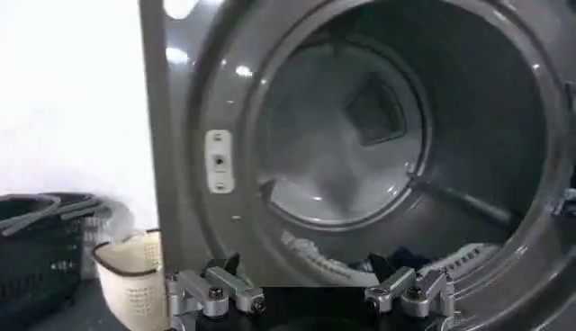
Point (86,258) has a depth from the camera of 7.1 cm.
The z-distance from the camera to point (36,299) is 5.9 cm.
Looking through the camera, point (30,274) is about 5.7 cm away.
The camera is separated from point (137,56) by 6.8 cm.
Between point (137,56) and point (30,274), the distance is 5.0 cm.
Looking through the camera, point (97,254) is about 6.4 cm away.
